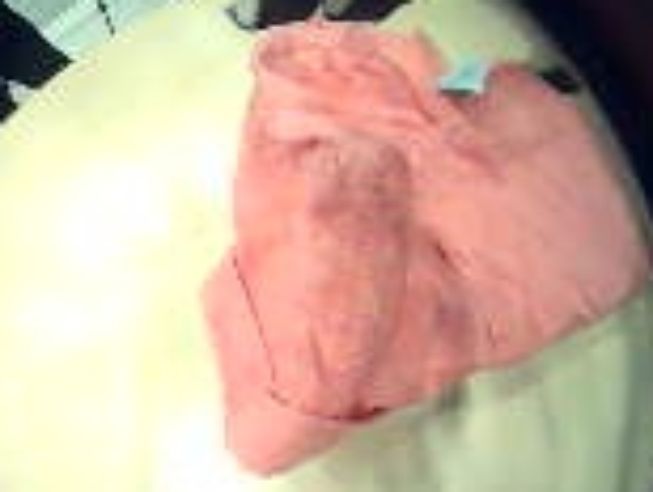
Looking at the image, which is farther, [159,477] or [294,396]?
[159,477]

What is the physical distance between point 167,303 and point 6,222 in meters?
0.266

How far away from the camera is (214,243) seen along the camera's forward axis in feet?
0.848

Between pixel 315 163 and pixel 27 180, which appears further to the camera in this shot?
pixel 27 180

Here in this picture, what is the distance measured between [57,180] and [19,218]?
71 millimetres

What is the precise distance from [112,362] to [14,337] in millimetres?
148

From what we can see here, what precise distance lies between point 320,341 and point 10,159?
46.0cm

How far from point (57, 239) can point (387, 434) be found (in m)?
0.349

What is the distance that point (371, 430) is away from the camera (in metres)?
0.215

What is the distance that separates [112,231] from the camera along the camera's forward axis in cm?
26.4

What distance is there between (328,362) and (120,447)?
205 mm

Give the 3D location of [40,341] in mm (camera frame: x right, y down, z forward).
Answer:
(-273, 73, 223)

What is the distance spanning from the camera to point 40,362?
215 millimetres

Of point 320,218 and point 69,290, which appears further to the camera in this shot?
point 69,290

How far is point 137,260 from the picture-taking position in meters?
0.253

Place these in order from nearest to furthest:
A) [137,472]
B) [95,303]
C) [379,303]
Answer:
1. [379,303]
2. [137,472]
3. [95,303]

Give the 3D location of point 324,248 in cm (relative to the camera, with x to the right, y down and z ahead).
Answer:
(-0.1, 0.1, 14.6)

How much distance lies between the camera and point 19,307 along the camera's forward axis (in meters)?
0.237

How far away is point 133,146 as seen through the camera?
0.298m

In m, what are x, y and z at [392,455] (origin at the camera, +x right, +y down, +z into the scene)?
(0.060, 0.131, 0.211)

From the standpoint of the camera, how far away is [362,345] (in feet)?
0.507

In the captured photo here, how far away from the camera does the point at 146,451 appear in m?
0.193

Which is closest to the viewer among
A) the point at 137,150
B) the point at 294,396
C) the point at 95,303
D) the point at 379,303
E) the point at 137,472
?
the point at 294,396
